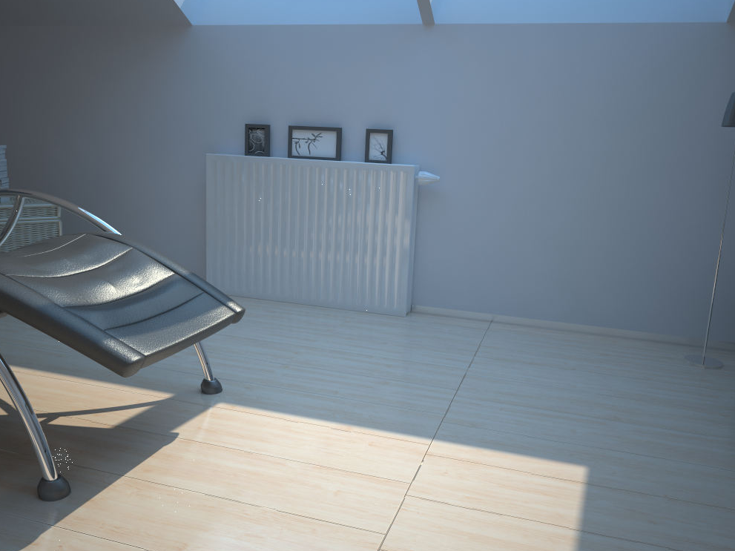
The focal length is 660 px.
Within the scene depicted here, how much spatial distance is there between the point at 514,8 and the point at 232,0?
157cm

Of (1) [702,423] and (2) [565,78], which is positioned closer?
(1) [702,423]

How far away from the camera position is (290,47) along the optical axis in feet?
11.7

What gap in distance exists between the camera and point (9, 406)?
2160 millimetres

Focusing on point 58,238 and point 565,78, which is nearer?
point 58,238

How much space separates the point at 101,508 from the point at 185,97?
2739 millimetres

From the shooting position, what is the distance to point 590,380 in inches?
105

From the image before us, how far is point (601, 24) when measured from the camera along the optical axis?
10.1 feet

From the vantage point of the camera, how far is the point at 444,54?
3323 millimetres

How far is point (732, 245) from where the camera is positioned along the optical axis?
3088 millimetres

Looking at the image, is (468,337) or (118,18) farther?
(118,18)

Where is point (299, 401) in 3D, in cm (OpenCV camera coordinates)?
(-24, 44, 231)

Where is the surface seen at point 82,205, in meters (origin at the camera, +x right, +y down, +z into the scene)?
(-1.79, -0.44, 4.14)

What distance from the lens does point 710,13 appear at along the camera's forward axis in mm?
2971

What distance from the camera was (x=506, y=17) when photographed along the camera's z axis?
127 inches

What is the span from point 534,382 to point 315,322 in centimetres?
117

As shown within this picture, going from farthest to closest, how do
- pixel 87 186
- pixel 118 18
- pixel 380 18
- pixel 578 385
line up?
pixel 87 186 > pixel 118 18 > pixel 380 18 > pixel 578 385

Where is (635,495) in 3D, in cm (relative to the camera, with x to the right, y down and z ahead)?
(73, 59, 178)

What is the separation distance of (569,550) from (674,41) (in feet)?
8.05

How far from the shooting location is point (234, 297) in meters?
3.77

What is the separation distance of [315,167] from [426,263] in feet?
2.57

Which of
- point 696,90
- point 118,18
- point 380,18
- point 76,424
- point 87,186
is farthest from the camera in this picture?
point 87,186

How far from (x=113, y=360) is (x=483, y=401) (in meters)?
1.32
